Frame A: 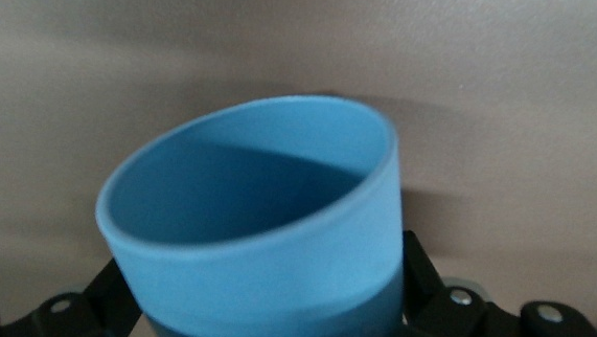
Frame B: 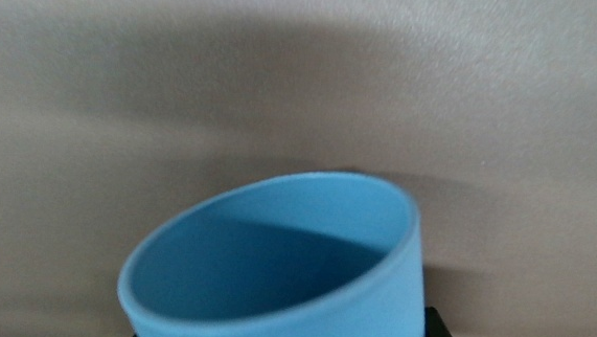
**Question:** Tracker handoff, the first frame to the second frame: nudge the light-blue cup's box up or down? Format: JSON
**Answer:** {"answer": "down"}

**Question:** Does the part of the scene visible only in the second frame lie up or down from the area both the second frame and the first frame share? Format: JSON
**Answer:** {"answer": "up"}

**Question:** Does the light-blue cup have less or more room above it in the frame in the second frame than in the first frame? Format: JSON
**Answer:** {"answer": "more"}

